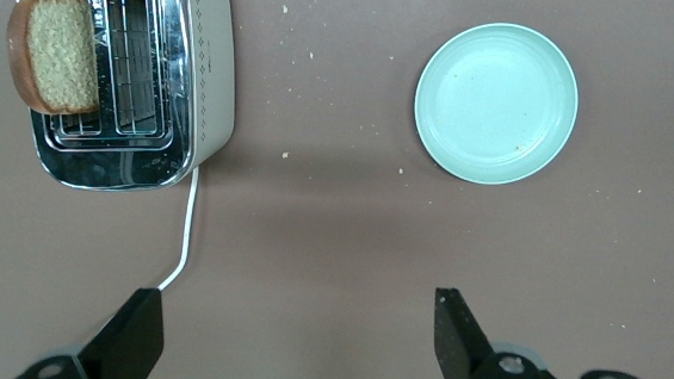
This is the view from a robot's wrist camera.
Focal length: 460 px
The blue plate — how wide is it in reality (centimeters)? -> 20
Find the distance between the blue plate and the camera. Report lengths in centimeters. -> 57
